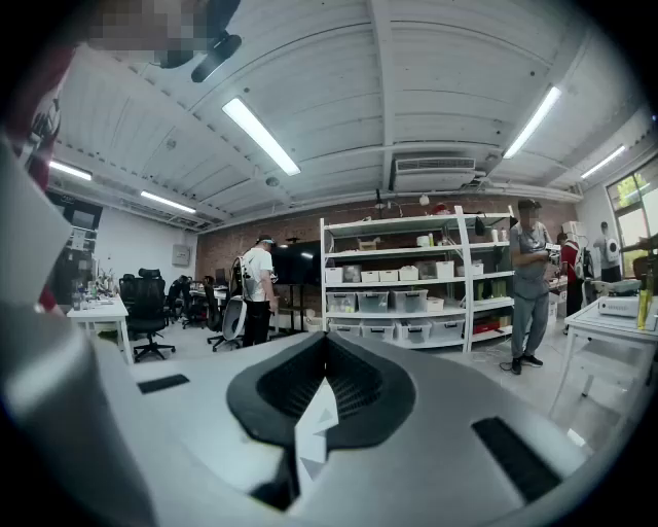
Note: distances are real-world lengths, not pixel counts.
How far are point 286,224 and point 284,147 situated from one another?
185.2 cm

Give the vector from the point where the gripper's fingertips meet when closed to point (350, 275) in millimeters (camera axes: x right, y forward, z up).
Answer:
(274, 1985, -201)

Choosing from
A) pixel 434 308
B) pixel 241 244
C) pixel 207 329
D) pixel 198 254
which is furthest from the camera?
pixel 198 254

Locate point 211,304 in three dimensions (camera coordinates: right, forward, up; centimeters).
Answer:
(-175.3, 191.0, -70.1)

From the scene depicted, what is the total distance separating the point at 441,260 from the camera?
2233 millimetres

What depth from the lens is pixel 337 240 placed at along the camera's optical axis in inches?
110.44

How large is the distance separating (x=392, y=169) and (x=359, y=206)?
881 millimetres

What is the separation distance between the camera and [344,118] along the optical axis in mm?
1439

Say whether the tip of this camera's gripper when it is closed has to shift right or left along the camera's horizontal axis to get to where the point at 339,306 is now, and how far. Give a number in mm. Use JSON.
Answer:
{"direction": "right", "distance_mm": 137}

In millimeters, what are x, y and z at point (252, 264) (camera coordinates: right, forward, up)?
(-885, 1654, -84)

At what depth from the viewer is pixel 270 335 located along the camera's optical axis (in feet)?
8.55

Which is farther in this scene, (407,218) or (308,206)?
(308,206)

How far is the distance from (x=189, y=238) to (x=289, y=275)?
13.596 ft

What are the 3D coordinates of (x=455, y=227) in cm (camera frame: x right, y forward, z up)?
(211.6, 218.6, 48.2)

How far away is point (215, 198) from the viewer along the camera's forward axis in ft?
9.33

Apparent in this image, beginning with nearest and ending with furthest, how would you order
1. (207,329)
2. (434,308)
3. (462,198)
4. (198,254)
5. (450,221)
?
1. (434,308)
2. (450,221)
3. (462,198)
4. (207,329)
5. (198,254)

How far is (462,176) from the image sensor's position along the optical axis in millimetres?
1819

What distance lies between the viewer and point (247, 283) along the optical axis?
5.450ft

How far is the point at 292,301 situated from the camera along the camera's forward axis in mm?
2611

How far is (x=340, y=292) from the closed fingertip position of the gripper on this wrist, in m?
2.03

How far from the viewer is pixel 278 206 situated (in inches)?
129.50

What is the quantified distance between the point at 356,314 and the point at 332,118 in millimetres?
2434

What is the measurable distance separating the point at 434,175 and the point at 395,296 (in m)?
1.88

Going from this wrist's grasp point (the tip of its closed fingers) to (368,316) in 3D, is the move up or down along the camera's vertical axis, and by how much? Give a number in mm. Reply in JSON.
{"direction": "down", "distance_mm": 734}

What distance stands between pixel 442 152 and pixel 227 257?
496.3 cm

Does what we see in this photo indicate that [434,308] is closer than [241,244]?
Yes

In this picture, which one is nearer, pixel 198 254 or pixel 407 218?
pixel 407 218
